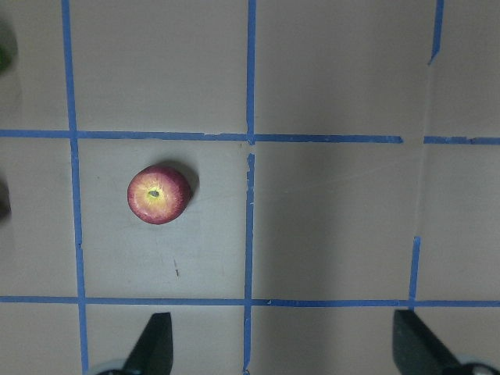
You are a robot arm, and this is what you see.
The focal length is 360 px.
Lining my fingers up with the apple located at (158,193) takes a sideways move of 0.128 metres to the left.
The gripper's vertical error to the apple located at (158,193), expressed in its own frame, is 0.020 metres up.
The apple located at (158,193) lies ahead of the gripper tips, along the gripper axis, by 0.283 metres.
